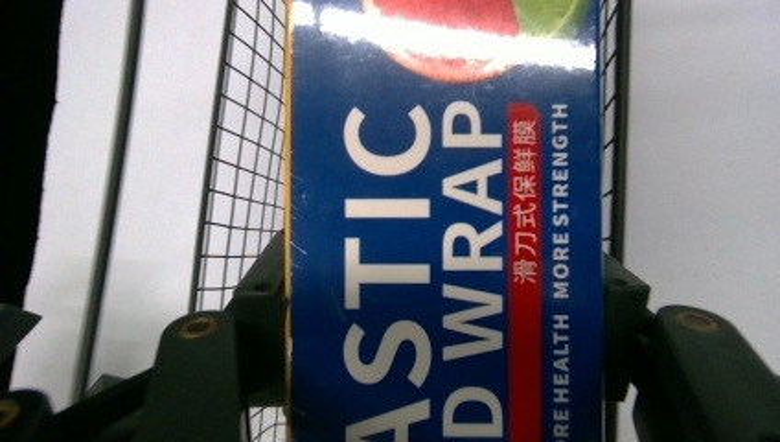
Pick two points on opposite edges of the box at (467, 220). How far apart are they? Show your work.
True size ≈ 4.9 cm
Edge pixels: (289, 220), (598, 220)
Size in pixels = 598 - 289 = 309 px
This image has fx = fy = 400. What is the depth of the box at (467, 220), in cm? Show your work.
Depth = focal length * true size / size in pixels = 400 * 4.9 / 309 = 6.3 cm
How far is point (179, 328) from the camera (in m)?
0.07
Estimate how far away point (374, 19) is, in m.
0.06
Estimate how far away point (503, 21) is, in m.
0.06
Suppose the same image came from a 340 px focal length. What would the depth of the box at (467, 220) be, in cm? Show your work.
Depth = focal length * true size / size in pixels = 340 * 4.9 / 309 = 5.4 cm
